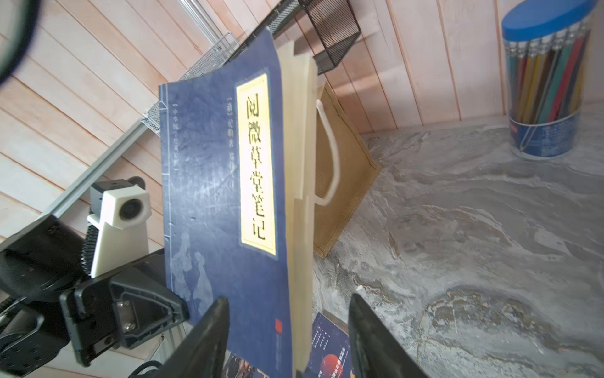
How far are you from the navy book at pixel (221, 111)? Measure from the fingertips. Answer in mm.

around 119mm

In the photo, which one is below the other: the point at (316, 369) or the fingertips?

the point at (316, 369)

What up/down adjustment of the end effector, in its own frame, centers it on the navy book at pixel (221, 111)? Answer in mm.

up 66mm

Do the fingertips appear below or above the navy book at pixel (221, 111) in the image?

below

